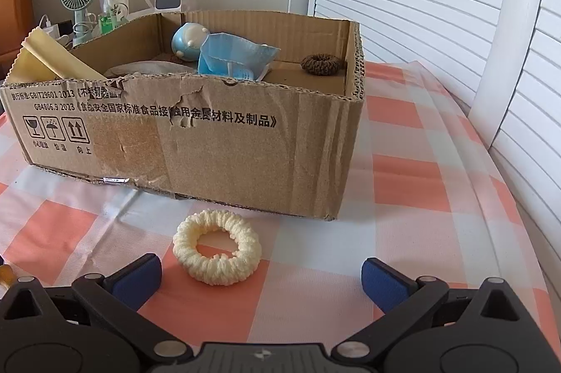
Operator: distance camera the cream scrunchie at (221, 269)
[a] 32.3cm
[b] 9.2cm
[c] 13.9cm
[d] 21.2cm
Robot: [c]
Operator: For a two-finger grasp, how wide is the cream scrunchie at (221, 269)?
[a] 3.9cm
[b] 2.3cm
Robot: [a]
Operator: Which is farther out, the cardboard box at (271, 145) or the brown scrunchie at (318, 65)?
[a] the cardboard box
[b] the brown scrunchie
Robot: [b]
